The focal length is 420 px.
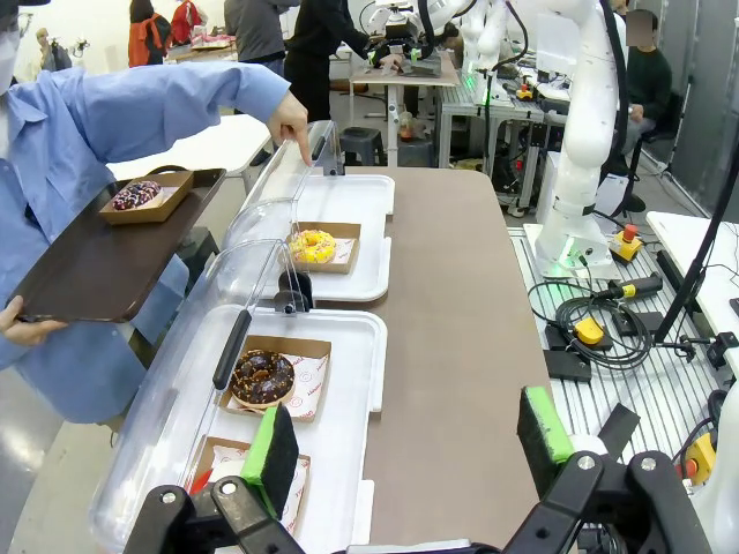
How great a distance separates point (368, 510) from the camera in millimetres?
431

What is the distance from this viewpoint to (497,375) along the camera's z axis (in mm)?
598

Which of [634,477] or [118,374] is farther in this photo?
[118,374]

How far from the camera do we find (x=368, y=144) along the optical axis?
2.60 metres

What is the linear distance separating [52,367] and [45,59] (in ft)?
11.64

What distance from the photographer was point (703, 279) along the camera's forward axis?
0.84 m

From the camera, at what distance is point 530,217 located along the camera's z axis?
103.46 inches

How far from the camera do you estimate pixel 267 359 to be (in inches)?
23.12

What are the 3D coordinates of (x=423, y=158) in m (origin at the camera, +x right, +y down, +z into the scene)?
(0.369, -0.853, 2.764)

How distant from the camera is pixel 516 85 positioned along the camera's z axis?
238.1 cm

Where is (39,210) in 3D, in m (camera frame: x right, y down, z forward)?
(-0.445, -0.098, 0.434)

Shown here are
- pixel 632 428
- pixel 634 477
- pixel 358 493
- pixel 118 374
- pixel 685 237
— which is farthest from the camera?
pixel 685 237

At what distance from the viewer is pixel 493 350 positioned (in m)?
0.63

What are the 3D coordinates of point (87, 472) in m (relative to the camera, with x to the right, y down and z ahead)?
(-1.106, 0.743, 1.255)

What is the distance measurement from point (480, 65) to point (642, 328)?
6.512 ft

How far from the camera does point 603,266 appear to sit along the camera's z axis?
98.3cm

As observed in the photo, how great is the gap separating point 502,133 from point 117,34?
13.168ft

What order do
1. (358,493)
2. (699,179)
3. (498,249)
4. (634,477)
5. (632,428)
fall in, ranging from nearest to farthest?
(634,477)
(358,493)
(632,428)
(498,249)
(699,179)

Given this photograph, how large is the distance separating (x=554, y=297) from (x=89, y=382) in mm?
972

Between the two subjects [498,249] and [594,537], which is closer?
[594,537]

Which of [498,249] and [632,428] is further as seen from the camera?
[498,249]

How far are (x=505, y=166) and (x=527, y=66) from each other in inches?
30.61

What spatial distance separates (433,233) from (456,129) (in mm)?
2274
